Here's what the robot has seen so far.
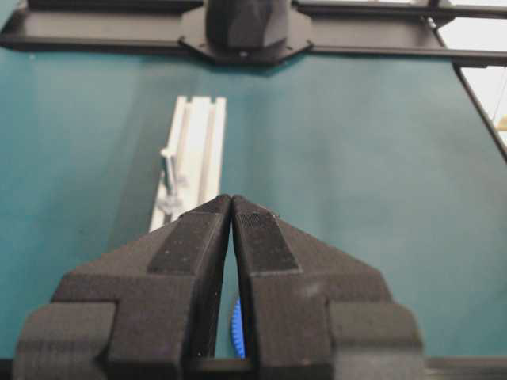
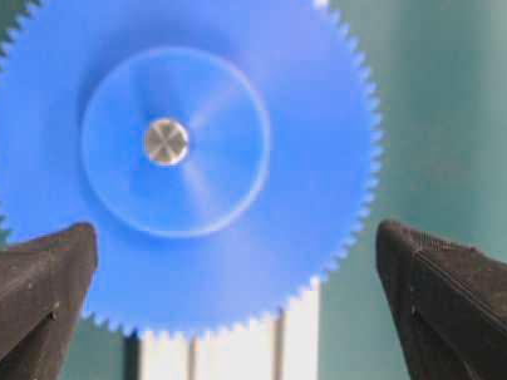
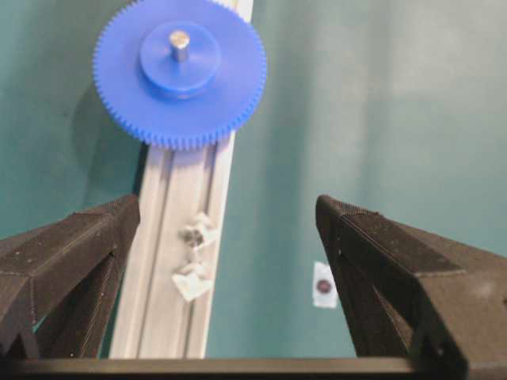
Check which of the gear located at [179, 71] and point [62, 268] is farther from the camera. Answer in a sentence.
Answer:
The farther one is the gear located at [179, 71].
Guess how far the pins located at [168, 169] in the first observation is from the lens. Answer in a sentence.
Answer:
The pins located at [168, 169] in the first observation sits about 18.8 inches away.
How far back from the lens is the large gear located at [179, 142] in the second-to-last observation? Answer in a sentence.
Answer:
It's 8.3 inches away.
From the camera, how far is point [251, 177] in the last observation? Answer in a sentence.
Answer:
It's roughly 15.4 inches from the lens.
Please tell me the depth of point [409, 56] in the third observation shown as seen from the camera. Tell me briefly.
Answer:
Depth: 17.4 inches.
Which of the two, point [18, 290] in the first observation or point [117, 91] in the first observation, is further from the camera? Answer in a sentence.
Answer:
Point [117, 91] in the first observation is further.
